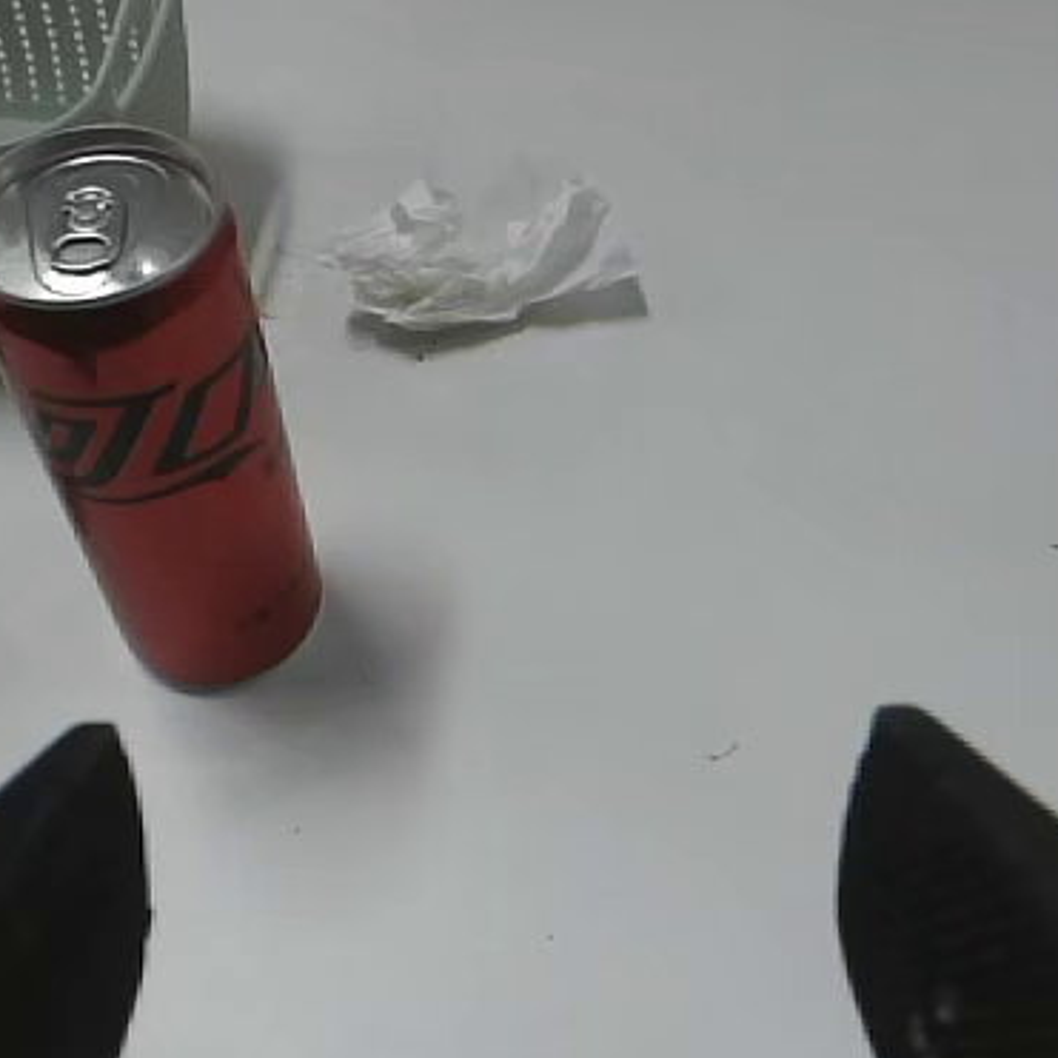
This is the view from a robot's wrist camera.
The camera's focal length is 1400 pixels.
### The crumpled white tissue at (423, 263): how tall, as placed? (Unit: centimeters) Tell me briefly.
As it sits, the crumpled white tissue at (423, 263) is 4 centimeters tall.

